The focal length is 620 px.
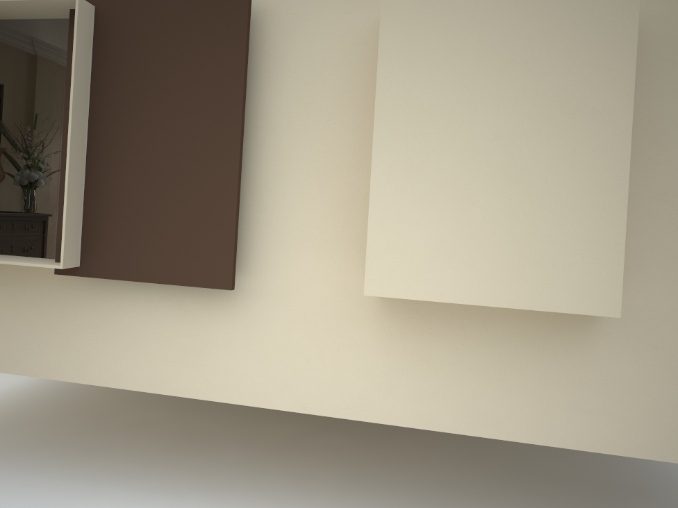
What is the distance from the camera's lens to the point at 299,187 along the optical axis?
3.06 meters

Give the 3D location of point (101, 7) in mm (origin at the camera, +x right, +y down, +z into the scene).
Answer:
(-1228, -1277, 3102)

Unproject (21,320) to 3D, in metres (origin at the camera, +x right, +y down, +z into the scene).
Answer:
(-1.76, 0.37, 3.43)

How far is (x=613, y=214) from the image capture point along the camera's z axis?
2.50 m

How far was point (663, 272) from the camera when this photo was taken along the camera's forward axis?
2726 mm

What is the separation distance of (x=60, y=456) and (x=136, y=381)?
1342 millimetres

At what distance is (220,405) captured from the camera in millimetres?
5425

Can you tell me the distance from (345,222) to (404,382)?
2.69 feet

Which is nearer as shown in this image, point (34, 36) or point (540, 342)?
point (540, 342)

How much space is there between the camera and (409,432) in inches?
200

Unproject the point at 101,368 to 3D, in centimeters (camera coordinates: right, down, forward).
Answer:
(-128, 61, 334)

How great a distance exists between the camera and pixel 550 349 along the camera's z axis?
284cm

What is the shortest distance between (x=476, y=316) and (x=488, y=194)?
0.63 meters

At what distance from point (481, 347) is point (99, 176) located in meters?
2.09

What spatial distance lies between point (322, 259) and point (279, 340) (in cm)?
46

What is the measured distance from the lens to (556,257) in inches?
100

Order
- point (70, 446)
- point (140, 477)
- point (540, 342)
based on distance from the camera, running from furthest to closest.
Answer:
point (70, 446)
point (140, 477)
point (540, 342)

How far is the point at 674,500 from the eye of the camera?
411 centimetres

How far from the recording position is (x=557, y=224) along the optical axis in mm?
2543

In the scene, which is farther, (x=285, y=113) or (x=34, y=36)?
(x=34, y=36)

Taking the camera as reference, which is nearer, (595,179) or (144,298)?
(595,179)

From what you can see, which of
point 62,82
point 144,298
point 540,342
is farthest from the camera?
point 62,82

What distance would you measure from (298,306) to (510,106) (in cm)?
138
